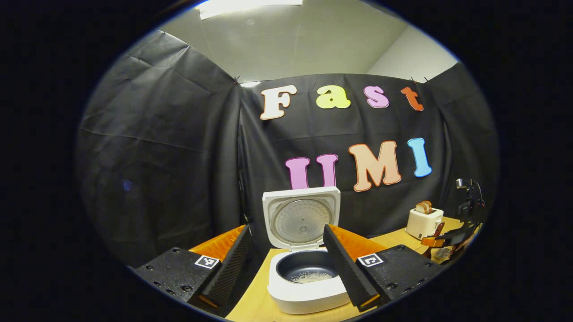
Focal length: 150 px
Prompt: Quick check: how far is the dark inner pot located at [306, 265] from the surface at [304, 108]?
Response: 0.962 metres.

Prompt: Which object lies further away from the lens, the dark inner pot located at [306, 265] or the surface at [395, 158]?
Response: The surface at [395, 158].

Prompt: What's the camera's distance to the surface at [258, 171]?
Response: 0.840 metres.

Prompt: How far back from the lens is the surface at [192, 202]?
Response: 0.463 metres.

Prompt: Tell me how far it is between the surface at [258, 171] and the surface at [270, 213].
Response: 0.476 metres.

